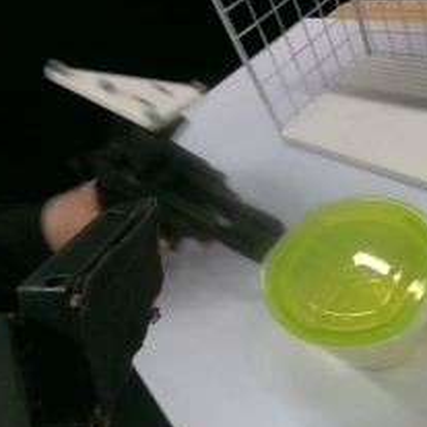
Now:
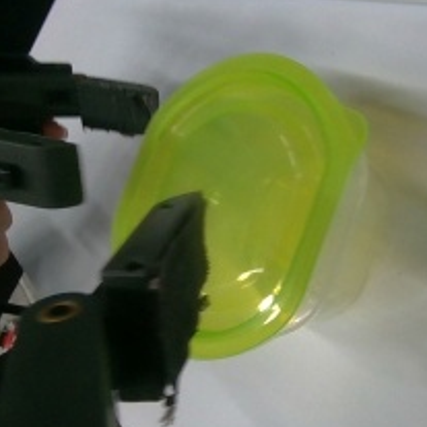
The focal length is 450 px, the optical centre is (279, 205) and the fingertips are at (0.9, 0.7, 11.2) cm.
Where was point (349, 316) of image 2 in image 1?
[397, 372]
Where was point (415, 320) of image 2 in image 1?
out of view
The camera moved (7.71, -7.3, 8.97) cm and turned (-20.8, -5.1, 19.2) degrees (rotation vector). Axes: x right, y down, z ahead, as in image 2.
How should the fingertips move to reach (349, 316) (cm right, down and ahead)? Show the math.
In image 1: (397, 372)
Lens distortion: small
With the camera's turn undone = (397, 372) rotated by (20.8, 5.1, -19.2) degrees = (455, 154)
Parallax in y = 154 - 316 = -162 px
Pixels from centre = 154 - 205 = -51 px
Depth = (focal length * move down - pixels from centre * move ahead) / parallax = (450 * (-7.3) - (-51) * 8.97) / (-162) = (-3285 - (-457.47)) / (-162) = -2827.53 / (-162) = 17.5 cm
Right of the camera = (x - centre x) * depth / focal length = (349 - 279) * 17.5 / 450 = 2.7 cm
Down from the camera = (y - centre y) * depth / focal length = (316 - 205) * 17.5 / 450 = 4.3 cm
From the fingertips = (right, down, depth) - fingertips = (2.7, 4.3, 17.5) - (0.9, 0.7, 11.2) = (1.8, 3.6, 6.3) cm
Between the fingers? no
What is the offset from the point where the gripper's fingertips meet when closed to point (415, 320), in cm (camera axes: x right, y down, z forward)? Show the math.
In image 1: out of view, so can't triangulate
Depth by eye: about 16.0 cm
Right of the camera = (x - centre x) * depth / focal length = (415 - 279) * 16.0 / 450 = 4.8 cm
Down from the camera = (y - centre y) * depth / focal length = (320 - 205) * 16.0 / 450 = 4.1 cm
From the fingertips = (right, down, depth) - fingertips = (4.8, 4.1, 16.0) - (0.9, 0.7, 11.2) = (3.9, 3.4, 4.8) cm
Between the fingers? no
